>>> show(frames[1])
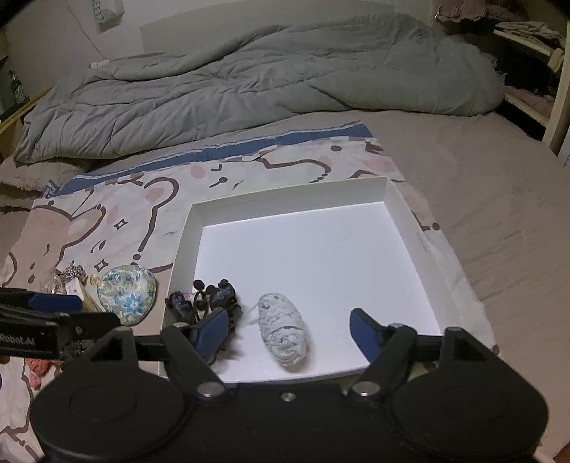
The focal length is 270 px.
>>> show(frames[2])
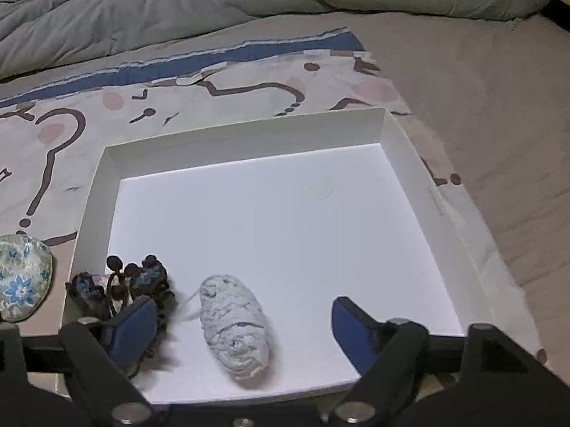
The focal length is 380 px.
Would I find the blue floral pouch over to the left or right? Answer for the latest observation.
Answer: left
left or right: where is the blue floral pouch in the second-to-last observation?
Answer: left
